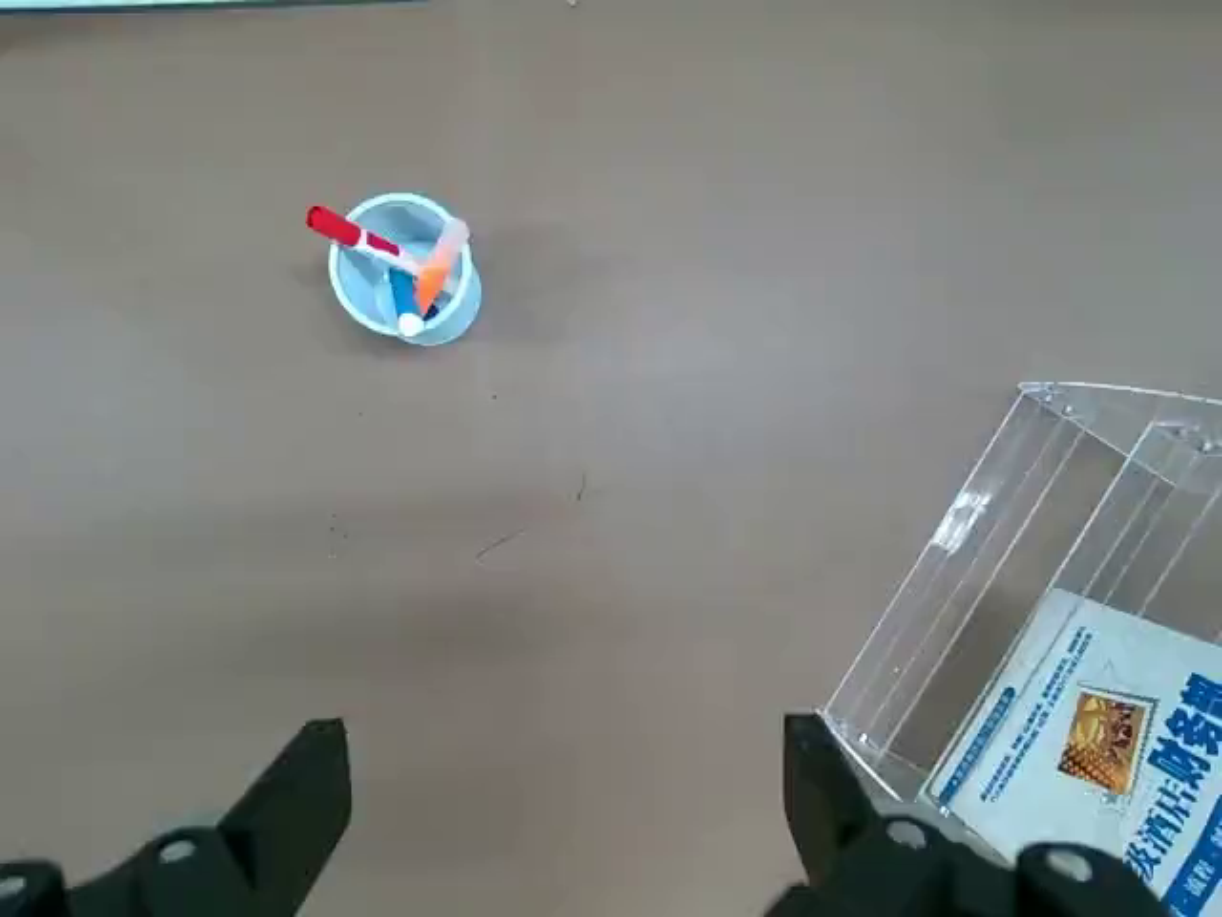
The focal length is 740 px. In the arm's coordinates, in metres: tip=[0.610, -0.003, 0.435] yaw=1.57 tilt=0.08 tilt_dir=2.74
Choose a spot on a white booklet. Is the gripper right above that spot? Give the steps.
White booklet: pixel (1093, 744)
Going straight down, the gripper lands at: (587, 510)
Error right in the picture ~ 0.301 m
Error up in the picture ~ -0.128 m
Picture right, in the arm's axes = (cos(yaw), sin(yaw)) = (cos(1.57), sin(1.57)) = (0.001, 1.000)
Picture up, in the arm's axes = (-sin(yaw), cos(yaw)) = (-1.000, 0.001)
Move = error right * picture right + error up * picture up = 0.301 * (0.001, 1.000) + (-0.128) * (-1.000, 0.001) = (0.128, 0.301) m
Target = tip + move = (0.610, -0.003) + (0.128, 0.301) = (0.738, 0.298) m
Length of the move = sqrt(0.128**2 + 0.301**2) = 0.327 m
Lined up (within 0.02 m)? 0.327 >= 0.02, so no
